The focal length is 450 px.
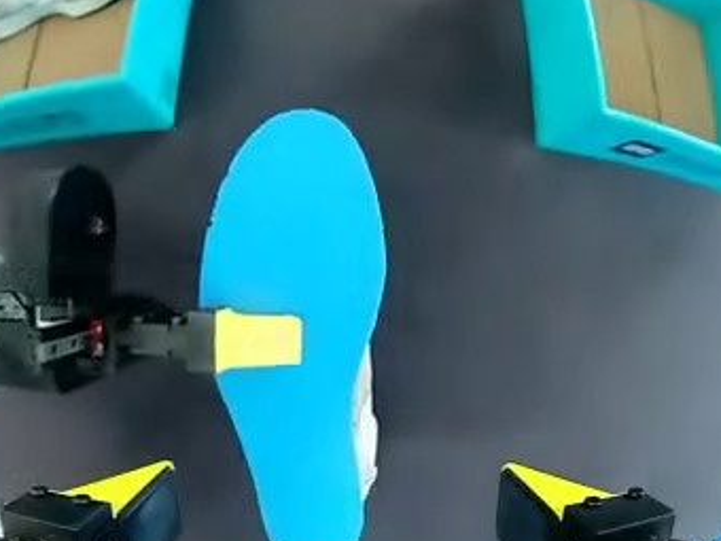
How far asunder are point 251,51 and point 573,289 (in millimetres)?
462

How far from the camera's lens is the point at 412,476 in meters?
0.479

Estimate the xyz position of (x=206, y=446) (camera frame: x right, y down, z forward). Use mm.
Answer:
(-172, 195, 451)

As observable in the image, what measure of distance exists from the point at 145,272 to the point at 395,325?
10.84 inches

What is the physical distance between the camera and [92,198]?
0.198 metres

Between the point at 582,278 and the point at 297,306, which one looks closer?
the point at 297,306

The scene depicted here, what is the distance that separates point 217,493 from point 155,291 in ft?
0.796

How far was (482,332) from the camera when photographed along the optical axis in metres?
0.484

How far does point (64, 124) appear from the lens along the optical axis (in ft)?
1.226

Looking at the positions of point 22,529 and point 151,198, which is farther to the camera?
point 151,198

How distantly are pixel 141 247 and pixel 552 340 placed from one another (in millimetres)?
480

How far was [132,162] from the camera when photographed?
1.428 ft

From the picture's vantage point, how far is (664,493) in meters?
0.530

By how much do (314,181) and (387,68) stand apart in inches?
12.50

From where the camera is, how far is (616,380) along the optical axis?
0.508 m

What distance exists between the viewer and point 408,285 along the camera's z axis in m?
0.472

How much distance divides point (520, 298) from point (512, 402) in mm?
123

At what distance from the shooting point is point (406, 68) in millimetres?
466

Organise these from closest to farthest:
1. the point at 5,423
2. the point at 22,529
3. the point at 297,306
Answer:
the point at 22,529, the point at 297,306, the point at 5,423

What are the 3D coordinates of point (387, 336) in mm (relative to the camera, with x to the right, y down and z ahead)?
(28, 70, 471)

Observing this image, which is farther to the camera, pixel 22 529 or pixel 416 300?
pixel 416 300

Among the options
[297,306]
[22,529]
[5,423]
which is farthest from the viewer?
[5,423]

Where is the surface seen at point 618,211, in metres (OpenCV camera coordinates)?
(0.329, -0.082, 0.501)
